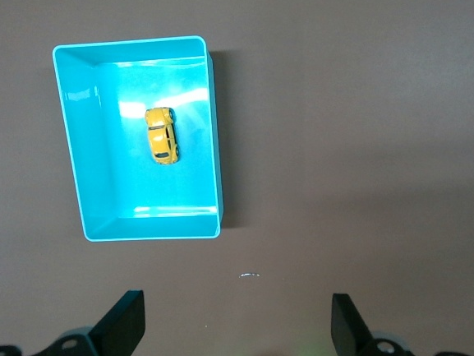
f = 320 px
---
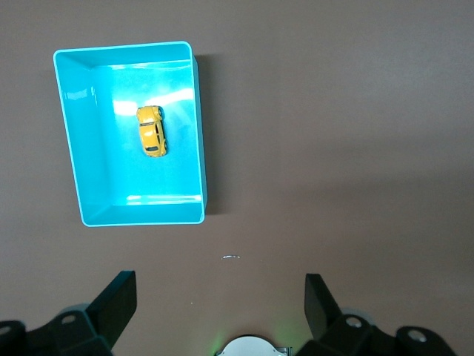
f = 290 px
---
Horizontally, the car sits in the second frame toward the left.
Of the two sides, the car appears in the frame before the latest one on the left.
